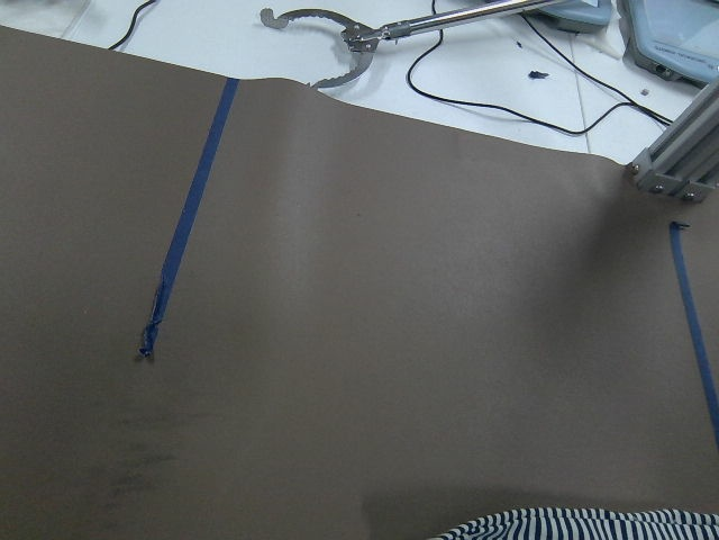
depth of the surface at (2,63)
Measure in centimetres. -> 40.3 centimetres
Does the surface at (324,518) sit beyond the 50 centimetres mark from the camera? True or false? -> False
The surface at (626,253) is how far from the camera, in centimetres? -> 43.5 centimetres
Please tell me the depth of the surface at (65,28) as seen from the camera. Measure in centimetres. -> 57.4 centimetres
